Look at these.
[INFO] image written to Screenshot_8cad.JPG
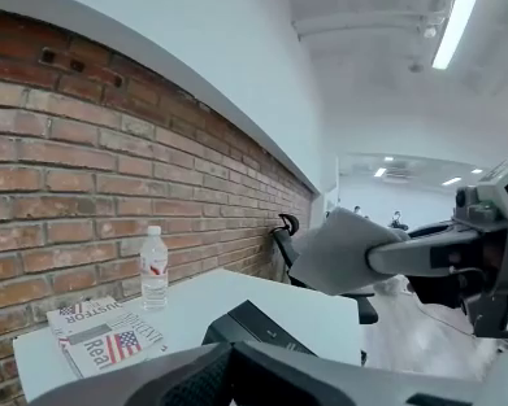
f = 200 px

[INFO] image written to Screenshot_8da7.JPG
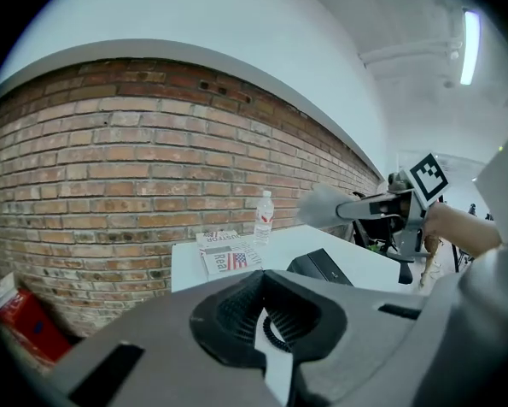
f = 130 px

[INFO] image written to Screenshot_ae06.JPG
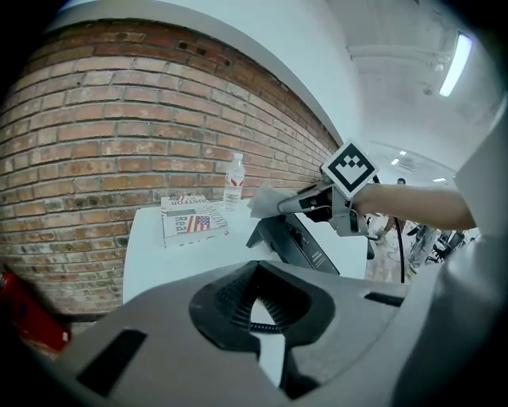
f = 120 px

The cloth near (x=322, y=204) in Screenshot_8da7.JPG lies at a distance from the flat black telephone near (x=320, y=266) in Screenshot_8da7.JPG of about 16 cm.
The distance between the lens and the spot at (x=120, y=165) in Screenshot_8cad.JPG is 47 cm.
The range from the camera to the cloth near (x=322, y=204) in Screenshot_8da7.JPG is 23 cm.
